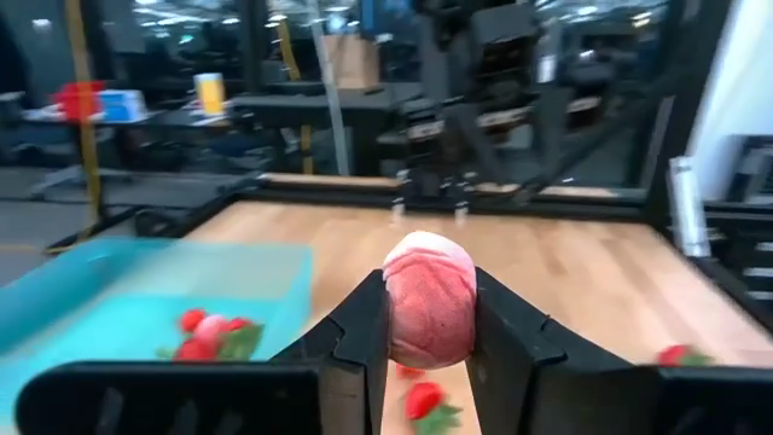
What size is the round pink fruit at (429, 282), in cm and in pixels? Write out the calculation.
True size ≈ 3.2 cm
Endpoints: (425, 233), (438, 367)
Size in the image = sqrt((438 - 425)^2 + (367 - 233)^2) = 135 px
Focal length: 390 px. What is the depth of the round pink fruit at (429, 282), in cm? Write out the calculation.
Depth = focal length * true size / size in the image = 390 * 3.2 / 135 = 9.2 cm
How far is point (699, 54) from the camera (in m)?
0.522
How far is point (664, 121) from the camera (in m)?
0.569
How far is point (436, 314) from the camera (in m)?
0.086
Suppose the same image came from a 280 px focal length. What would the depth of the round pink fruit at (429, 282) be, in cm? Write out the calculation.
Depth = focal length * true size / size in the image = 280 * 3.2 / 135 = 6.6 cm
